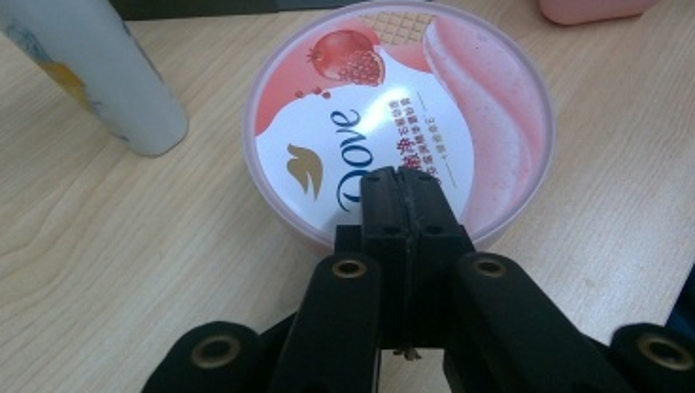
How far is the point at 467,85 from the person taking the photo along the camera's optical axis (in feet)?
0.382

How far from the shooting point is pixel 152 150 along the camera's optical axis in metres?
0.206

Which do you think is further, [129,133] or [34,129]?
[34,129]

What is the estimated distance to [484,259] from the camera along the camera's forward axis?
0.075 metres

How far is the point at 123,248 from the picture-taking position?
19.2cm

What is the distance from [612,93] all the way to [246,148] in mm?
194

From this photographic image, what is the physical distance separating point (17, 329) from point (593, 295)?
9.68 inches

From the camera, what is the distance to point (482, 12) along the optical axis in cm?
23.5

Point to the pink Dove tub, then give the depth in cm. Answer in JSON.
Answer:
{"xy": [399, 116], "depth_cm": 11.3}

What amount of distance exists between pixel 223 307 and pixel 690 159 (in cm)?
22.5

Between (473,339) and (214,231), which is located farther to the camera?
(214,231)

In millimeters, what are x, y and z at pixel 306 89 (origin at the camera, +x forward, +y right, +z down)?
(121, -12, -32)

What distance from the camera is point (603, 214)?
0.592ft

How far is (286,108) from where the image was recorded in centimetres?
11.8

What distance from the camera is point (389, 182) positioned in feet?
0.319

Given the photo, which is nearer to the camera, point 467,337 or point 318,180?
point 467,337

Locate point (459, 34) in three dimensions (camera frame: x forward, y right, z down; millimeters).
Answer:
(126, 35, -50)

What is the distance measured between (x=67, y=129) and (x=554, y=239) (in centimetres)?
25.4
